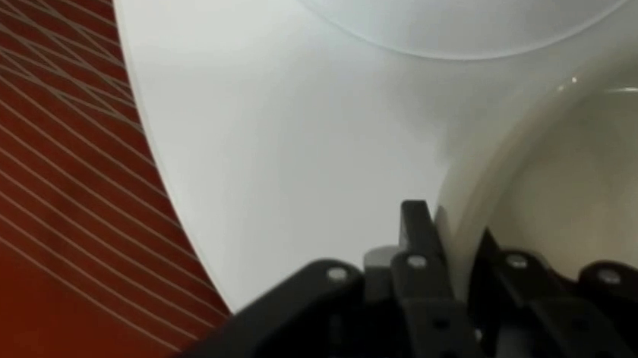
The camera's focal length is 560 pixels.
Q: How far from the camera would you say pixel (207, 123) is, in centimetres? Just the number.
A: 21.5
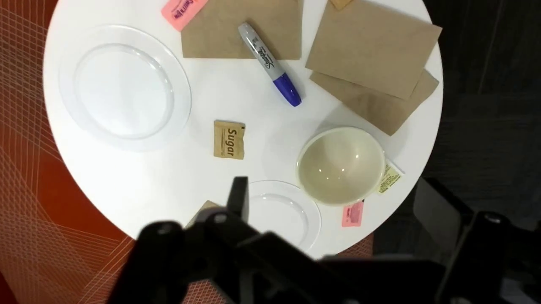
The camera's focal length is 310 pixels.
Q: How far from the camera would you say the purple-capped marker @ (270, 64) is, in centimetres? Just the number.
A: 43.3
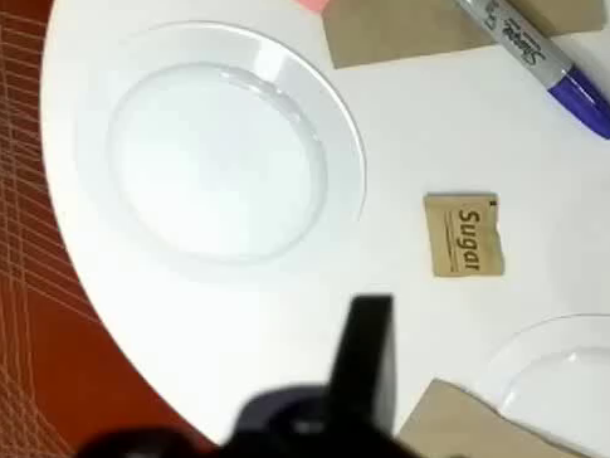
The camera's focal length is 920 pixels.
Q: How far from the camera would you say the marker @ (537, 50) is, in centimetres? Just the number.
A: 52.6
